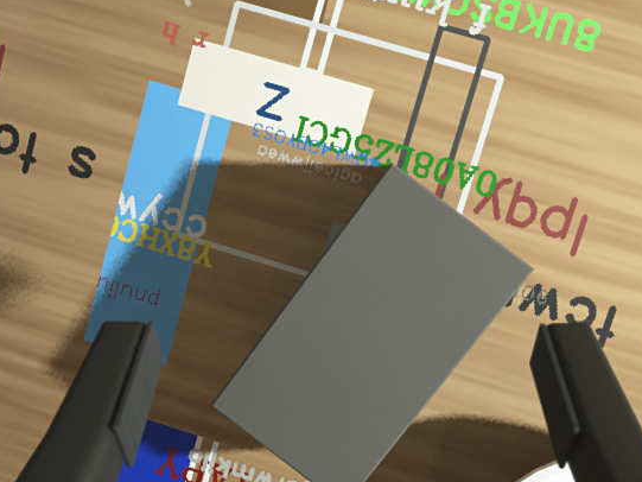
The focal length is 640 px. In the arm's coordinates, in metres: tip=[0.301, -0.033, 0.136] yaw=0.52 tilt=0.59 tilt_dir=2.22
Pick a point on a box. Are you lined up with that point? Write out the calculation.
Box: pixel (370, 335)
Spot straight below the gripper: (366, 288)
Offset right in the image: about 0.001 m
Offset up in the image: about -0.014 m
Image right, in the arm's axes = (cos(yaw), sin(yaw)) = (cos(0.52), sin(0.52)) = (0.868, 0.497)
Image up, in the arm's axes = (-sin(yaw), cos(yaw)) = (-0.497, 0.868)
Move = offset right * image right + offset up * image up = 0.001 * (0.868, 0.497) + (-0.014) * (-0.497, 0.868) = (0.008, -0.012) m
Target = tip + move = (0.301, -0.033) + (0.008, -0.012) = (0.309, -0.045) m
Length of the move = sqrt(0.008^2 + (-0.012)^2) = 0.014 m
Lined up (within 0.02 m)? 0.014 < 0.02, so yes
